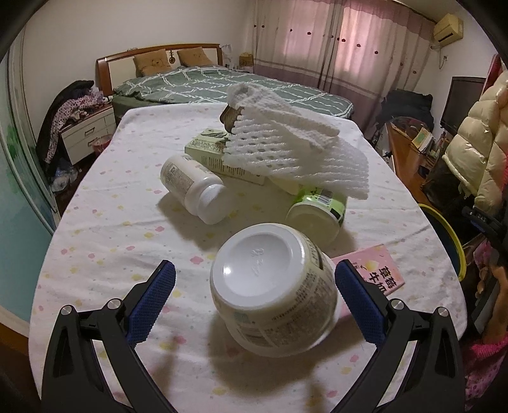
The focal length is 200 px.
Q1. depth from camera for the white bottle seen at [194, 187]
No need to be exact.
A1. It's 0.18 m away.

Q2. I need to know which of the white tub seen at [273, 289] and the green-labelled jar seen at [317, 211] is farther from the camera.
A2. Probably the green-labelled jar.

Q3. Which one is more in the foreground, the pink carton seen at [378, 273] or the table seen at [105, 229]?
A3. The pink carton is closer to the camera.

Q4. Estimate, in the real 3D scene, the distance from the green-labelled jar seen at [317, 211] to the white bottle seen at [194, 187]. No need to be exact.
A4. About 0.11 m, straight-line.

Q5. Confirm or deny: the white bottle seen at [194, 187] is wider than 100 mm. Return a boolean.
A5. false

